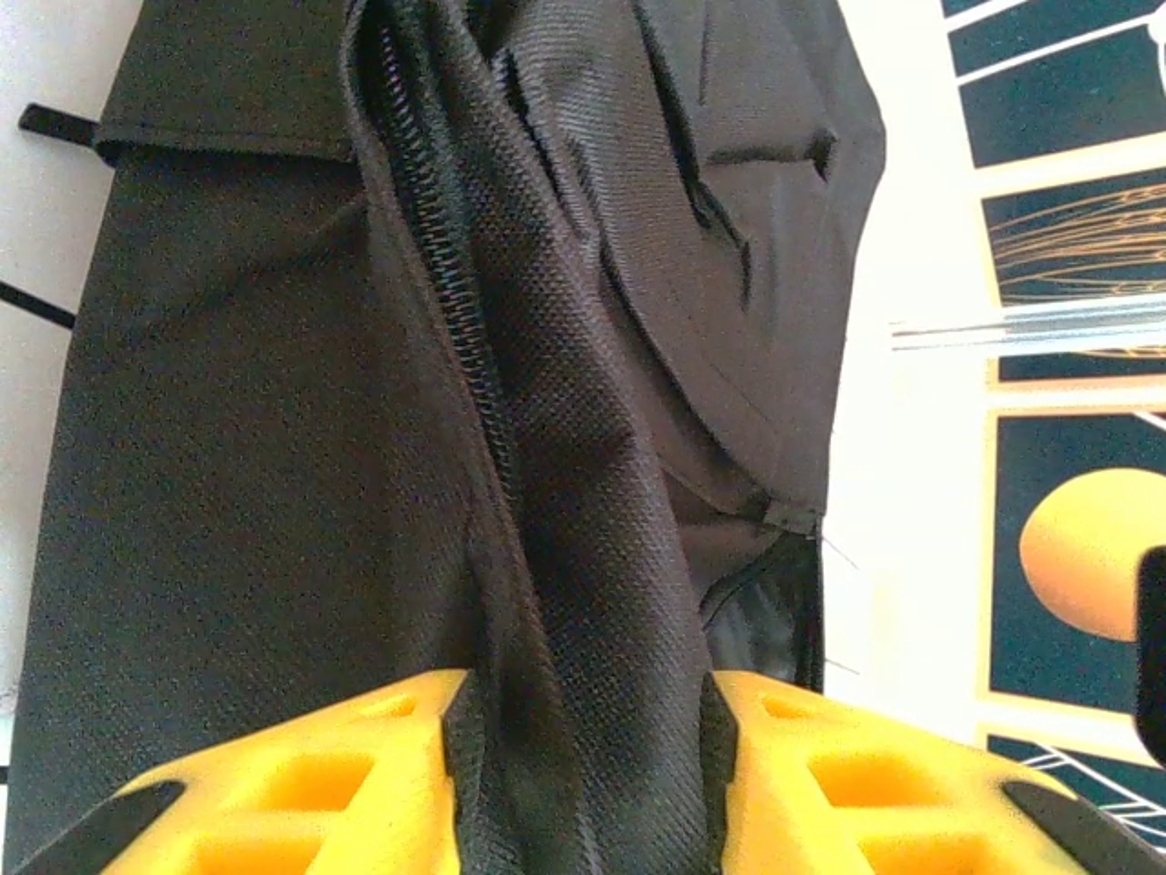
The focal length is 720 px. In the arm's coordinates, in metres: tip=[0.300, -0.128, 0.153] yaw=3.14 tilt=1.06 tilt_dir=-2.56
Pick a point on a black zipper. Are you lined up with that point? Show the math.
Black zipper: at (398, 81)
Spot straight below the gripper: (279, 637)
Gap right in the image ≈ -0.010 m, after correcting for the viewing angle (in raw pixels, the point is right of the landing spot)
Gap up in the image ≈ 0.087 m
Image right, in the arm's axes = (cos(yaw), sin(yaw)) = (cos(3.14), sin(3.14)) = (-1.000, 0.002)
Image up, in the arm's axes = (-sin(yaw), cos(yaw)) = (-0.002, -1.000)
Move = gap right × image right + gap up × image up = -0.010 × (-1.000, 0.002) + 0.087 × (-0.002, -1.000) = (0.010, -0.087) m
New position = tip + move = (0.300, -0.128) + (0.010, -0.087) = (0.310, -0.215) m
Length of the move = √(0.010² + (-0.087)²) = 0.088 m
Lined up (within 0.02 m)? 0.088 ≥ 0.02, so no
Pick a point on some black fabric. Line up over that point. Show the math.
Black fabric: at (285, 533)
Spot straight below the gripper: (279, 637)
Gap right in the image ≈ 0.003 m
Gap up in the image ≈ 0.019 m
Image right, in the arm's axes = (cos(yaw), sin(yaw)) = (cos(3.14), sin(3.14)) = (-1.000, 0.002)
Image up, in the arm's axes = (-sin(yaw), cos(yaw)) = (-0.002, -1.000)
Move = gap right × image right + gap up × image up = 0.003 × (-1.000, 0.002) + 0.019 × (-0.002, -1.000) = (-0.003, -0.019) m
New position = tip + move = (0.300, -0.128) + (-0.003, -0.019) = (0.297, -0.147) m
Length of the move = √((-0.003)² + (-0.019)²) = 0.019 m
Lined up before the move (within 0.02 m)? 0.019 < 0.02, so yes
